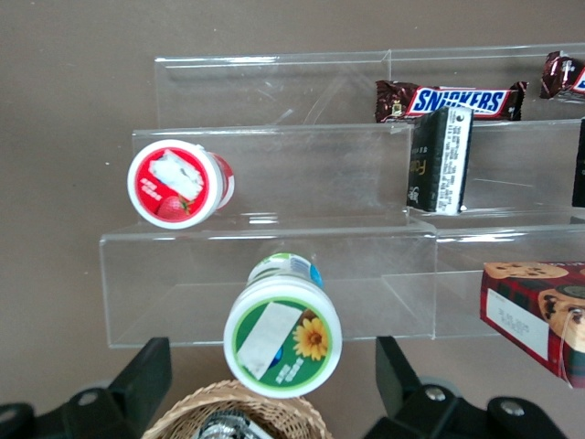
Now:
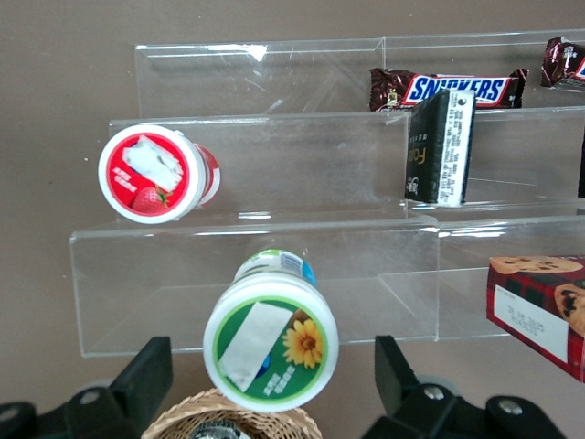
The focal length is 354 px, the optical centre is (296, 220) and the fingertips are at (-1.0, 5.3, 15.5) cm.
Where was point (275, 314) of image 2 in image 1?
[287, 313]
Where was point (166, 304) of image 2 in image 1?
[185, 301]
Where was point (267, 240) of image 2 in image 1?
[277, 243]
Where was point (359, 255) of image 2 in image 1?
[363, 259]
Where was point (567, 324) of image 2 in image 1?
[548, 325]
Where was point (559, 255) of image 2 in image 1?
[549, 261]
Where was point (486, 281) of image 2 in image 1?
[480, 284]
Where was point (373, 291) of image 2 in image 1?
[375, 291]
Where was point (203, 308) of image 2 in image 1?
[218, 305]
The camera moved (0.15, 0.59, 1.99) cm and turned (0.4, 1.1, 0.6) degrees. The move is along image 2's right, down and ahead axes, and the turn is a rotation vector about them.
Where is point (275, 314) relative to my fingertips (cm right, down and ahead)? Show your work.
Match in image 1: (287, 313)
Lens distortion: small
With the camera's turn undone = (287, 313) rotated by (-0.4, -1.1, -0.6) degrees = (281, 316)
Parallax in x = 281 − 275 = 6 px, too small to triangulate
Depth ≈ 14.1 cm
Right of the camera = (x − centre x) × depth ÷ focal length = (275 − 296) × 14.1 ÷ 354 = -0.8 cm
Down from the camera = (y − centre y) × depth ÷ focal length = (314 − 220) × 14.1 ÷ 354 = 3.7 cm
Offset = (right, down, depth) − fingertips = (-0.8, 3.7, 14.1) − (-1.0, 5.3, 15.5) = (0.2, -1.6, -1.4) cm
If I closed now, would that point be between the fingertips? maybe
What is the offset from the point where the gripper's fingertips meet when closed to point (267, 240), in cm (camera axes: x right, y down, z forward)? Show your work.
Match in image 1: (277, 243)
Lens distortion: small
With the camera's turn undone = (277, 243) rotated by (-0.4, -1.1, -0.6) degrees = (270, 246)
Parallax in y = 246 − 240 = 6 px, too small to triangulate
Depth ≈ 22.3 cm
Right of the camera = (x − centre x) × depth ÷ focal length = (267 − 296) × 22.3 ÷ 354 = -1.8 cm
Down from the camera = (y − centre y) × depth ÷ focal length = (240 − 220) × 22.3 ÷ 354 = 1.3 cm
Offset = (right, down, depth) − fingertips = (-1.8, 1.3, 22.3) − (-1.0, 5.3, 15.5) = (-0.8, -4.0, 6.8) cm
If I closed now, would that point be between the fingertips? no
